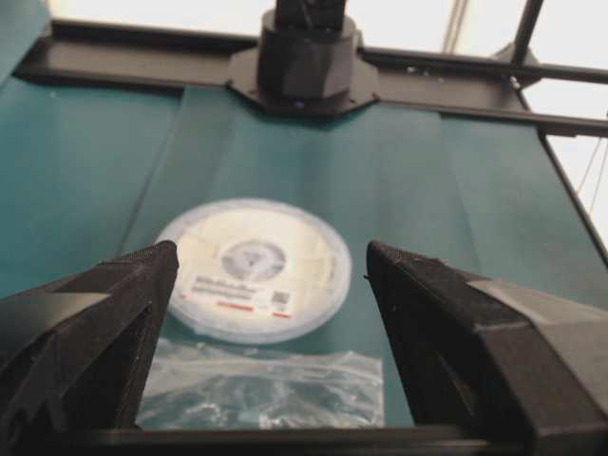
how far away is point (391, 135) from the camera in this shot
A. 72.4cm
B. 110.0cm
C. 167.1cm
A
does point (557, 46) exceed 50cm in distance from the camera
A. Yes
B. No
A
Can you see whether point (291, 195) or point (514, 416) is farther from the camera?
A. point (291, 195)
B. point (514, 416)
A
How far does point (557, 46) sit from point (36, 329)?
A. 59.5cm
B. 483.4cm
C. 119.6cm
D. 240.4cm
C
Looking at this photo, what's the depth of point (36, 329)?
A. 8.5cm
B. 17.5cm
A
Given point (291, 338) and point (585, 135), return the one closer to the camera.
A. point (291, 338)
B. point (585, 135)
A
